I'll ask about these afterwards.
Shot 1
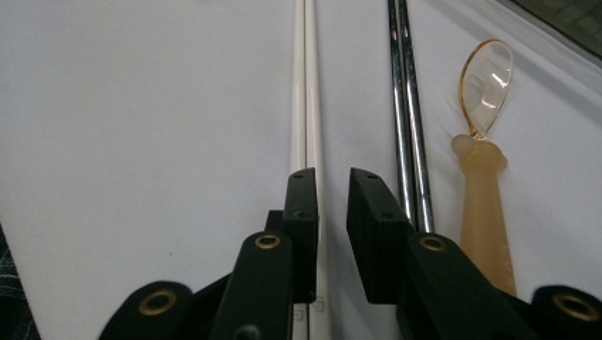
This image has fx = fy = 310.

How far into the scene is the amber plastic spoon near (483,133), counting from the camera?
~0.133 metres
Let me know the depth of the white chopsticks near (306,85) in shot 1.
~0.154 metres
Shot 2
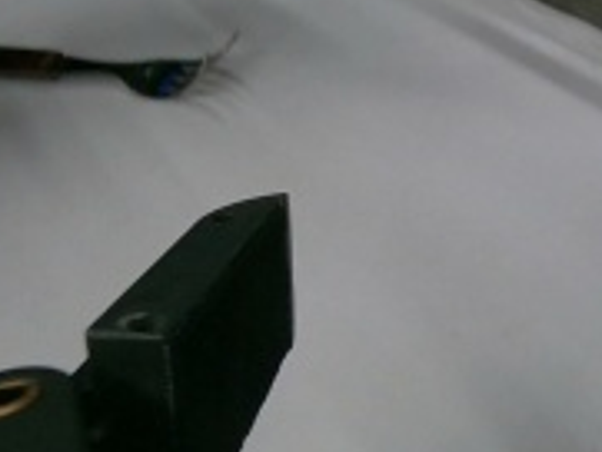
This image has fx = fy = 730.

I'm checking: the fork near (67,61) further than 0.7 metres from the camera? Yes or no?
No
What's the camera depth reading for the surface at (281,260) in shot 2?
~0.098 metres
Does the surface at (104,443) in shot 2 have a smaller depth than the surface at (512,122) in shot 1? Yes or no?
Yes
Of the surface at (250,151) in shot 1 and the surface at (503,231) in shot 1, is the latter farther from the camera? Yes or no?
No
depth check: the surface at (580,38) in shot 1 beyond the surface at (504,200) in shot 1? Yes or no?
Yes
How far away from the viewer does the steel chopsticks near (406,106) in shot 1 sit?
~0.143 metres
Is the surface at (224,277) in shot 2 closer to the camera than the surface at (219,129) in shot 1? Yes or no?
Yes
